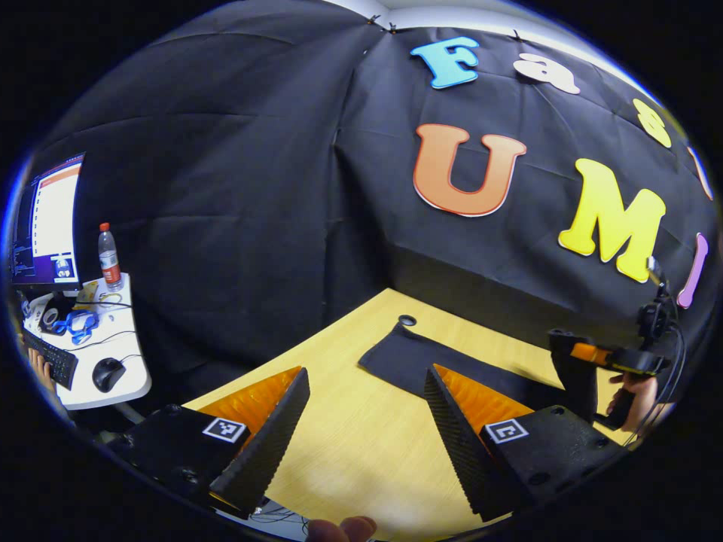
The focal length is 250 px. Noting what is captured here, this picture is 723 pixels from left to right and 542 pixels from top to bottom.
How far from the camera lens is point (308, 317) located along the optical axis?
0.455 metres

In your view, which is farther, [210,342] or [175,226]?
[210,342]

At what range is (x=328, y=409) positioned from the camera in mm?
186

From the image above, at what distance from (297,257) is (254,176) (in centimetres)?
16.9

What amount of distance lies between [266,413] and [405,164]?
1.279 ft

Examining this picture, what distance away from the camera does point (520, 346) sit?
1.029 ft

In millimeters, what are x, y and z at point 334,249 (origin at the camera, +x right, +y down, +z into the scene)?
(-50, -45, 445)

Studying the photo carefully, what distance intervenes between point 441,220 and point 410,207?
55 mm

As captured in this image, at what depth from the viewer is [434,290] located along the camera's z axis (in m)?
0.389

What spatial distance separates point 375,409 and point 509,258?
282mm

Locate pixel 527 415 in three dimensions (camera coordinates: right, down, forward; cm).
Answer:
(6.5, 6.5, 6.1)

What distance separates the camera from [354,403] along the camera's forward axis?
0.198 meters

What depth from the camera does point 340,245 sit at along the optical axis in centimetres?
44.4

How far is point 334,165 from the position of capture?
0.375 meters

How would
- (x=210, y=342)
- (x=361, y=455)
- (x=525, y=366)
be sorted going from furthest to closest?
(x=210, y=342), (x=525, y=366), (x=361, y=455)

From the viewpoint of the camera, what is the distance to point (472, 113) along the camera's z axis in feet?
0.890

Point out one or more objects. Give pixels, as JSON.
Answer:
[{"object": "monitor", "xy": [48, 223]}, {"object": "bottle", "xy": [109, 257]}, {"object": "white side desk", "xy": [112, 361]}]
